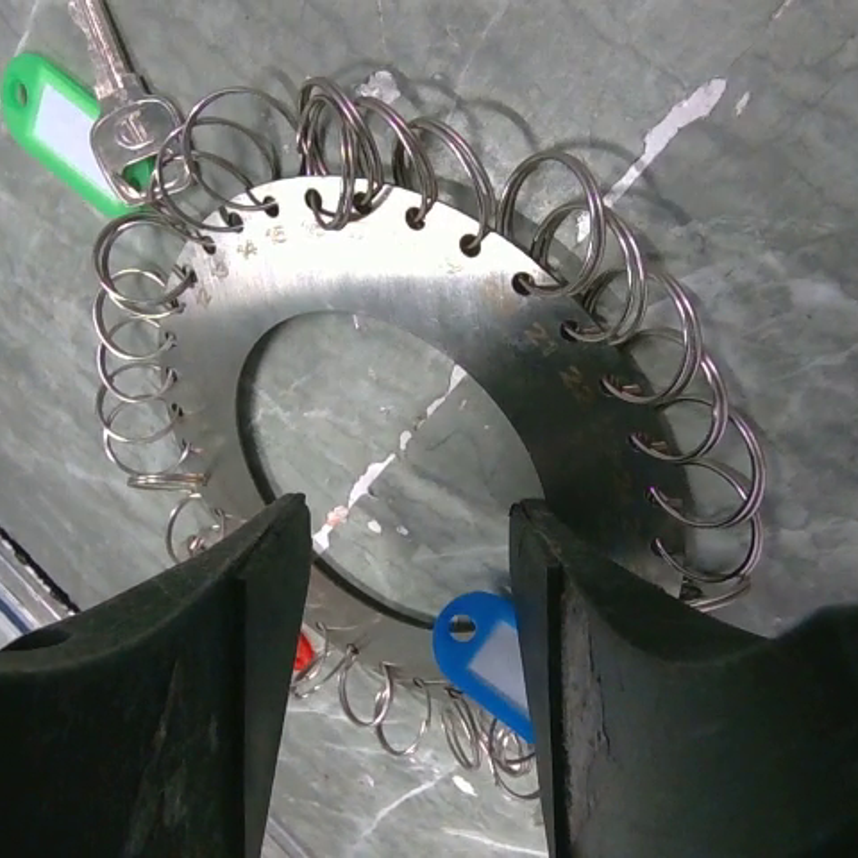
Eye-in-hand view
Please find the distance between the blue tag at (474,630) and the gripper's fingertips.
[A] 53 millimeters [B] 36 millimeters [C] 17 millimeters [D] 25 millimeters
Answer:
[B]
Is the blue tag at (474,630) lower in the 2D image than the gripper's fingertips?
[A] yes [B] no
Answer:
[A]
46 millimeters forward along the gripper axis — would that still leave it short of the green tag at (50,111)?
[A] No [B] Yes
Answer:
[B]
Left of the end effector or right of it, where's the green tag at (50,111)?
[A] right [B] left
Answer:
[B]
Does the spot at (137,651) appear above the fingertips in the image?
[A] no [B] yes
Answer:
[A]
